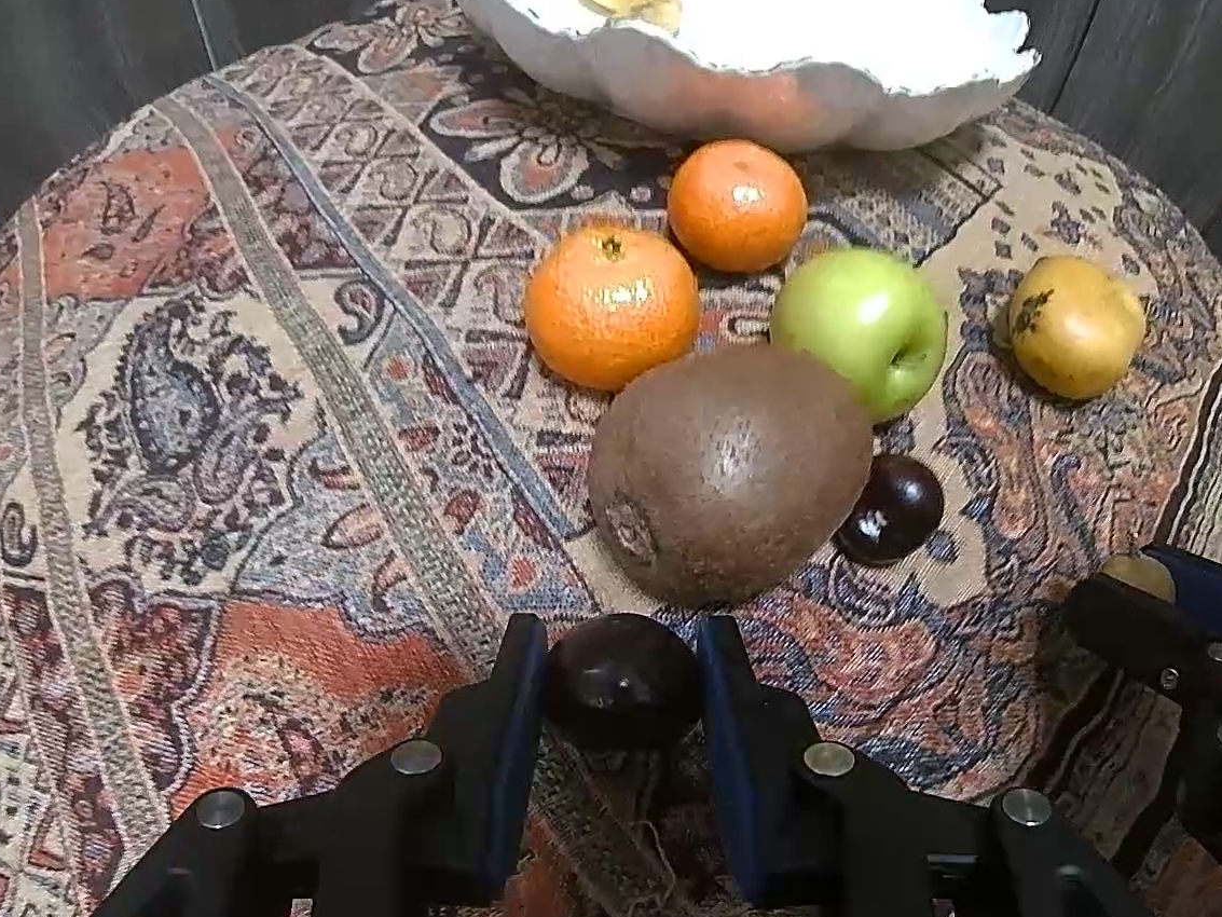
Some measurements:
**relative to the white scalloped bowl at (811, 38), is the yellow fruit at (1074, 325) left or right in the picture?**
right

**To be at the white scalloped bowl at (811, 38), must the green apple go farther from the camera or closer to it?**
farther

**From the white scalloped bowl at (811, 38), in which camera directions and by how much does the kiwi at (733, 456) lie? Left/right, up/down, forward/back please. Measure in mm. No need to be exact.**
87 left / 241 down / 185 back

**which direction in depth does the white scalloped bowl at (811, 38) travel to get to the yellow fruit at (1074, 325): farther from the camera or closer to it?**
closer

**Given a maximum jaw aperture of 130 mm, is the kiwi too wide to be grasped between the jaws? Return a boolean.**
false

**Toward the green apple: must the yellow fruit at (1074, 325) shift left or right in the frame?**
left

